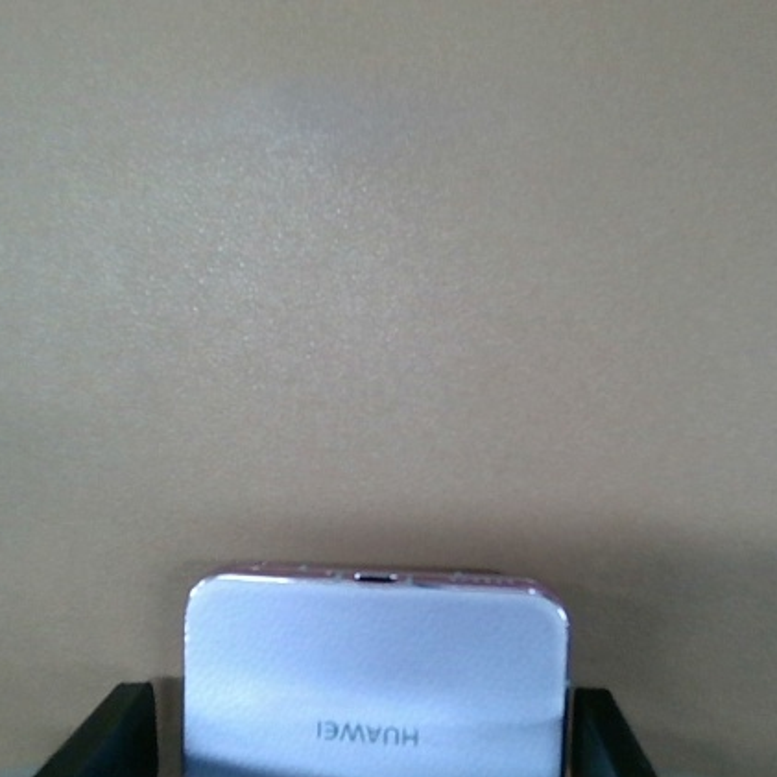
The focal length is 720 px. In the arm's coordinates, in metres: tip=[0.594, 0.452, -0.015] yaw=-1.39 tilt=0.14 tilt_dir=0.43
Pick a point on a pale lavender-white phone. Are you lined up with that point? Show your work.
Pale lavender-white phone: pixel (379, 722)
Where the gripper would land: (371, 706)
Gap right in the image ≈ 0.005 m
Gap up in the image ≈ 0.008 m (measured in the arm's xy plane; from this camera angle, the point appears below the landing spot)
Image right, in the arm's axes = (cos(yaw), sin(yaw)) = (cos(-1.39), sin(-1.39)) = (0.180, -0.984)
Image up, in the arm's axes = (-sin(yaw), cos(yaw)) = (0.984, 0.180)
Move = gap right · image right + gap up · image up = 0.005 · (0.180, -0.984) + 0.008 · (0.984, 0.180) = (0.009, -0.003) m
Goal = tip + move = (0.594, 0.452) + (0.009, -0.003) = (0.603, 0.449) m
Length of the move = √(0.009² + (-0.003)²) = 0.009 m
Lined up (within 0.02 m)? 0.009 < 0.02, so yes
